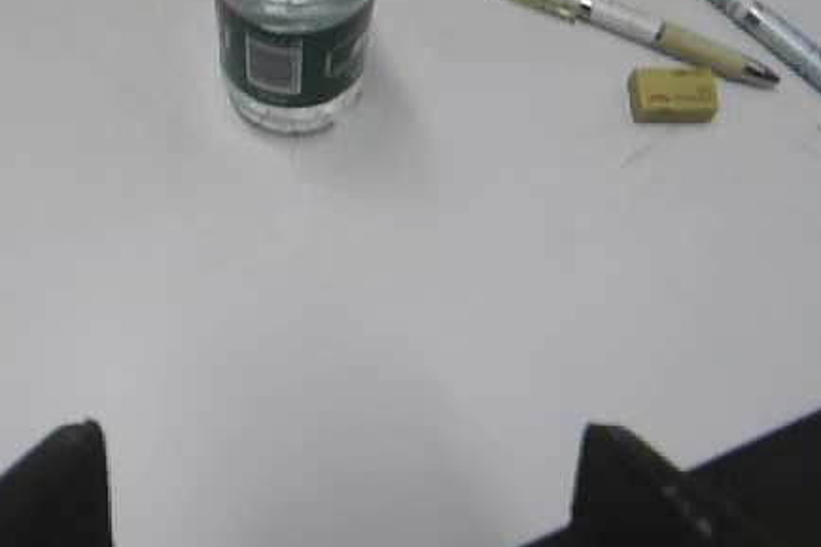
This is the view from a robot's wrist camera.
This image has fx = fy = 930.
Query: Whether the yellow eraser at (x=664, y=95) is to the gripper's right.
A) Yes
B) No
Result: A
